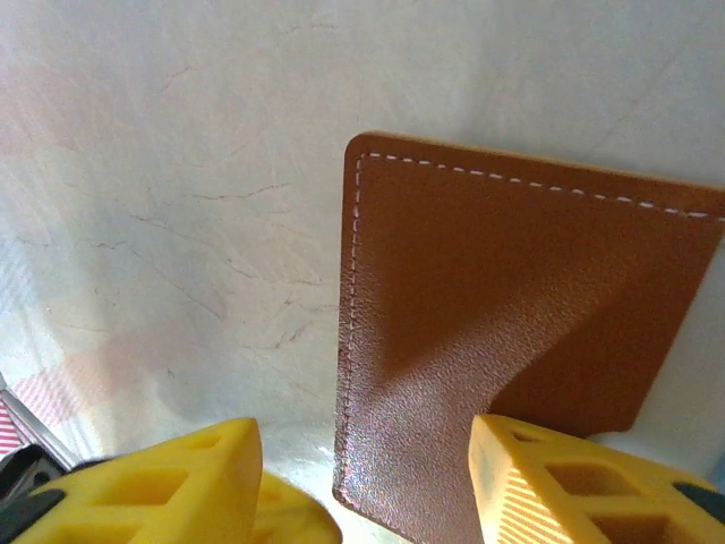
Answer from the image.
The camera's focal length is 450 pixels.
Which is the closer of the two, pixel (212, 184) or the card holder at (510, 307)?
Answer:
That's the card holder at (510, 307).
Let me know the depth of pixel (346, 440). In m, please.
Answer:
Pixel (346, 440) sits about 0.130 m away.
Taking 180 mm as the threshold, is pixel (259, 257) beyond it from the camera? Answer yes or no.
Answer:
No.
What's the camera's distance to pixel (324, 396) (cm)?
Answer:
It's 13.1 cm away.
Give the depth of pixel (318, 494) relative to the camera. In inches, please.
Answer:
It's roughly 6.1 in from the lens.
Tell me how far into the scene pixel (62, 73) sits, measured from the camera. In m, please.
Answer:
It's 0.159 m away.
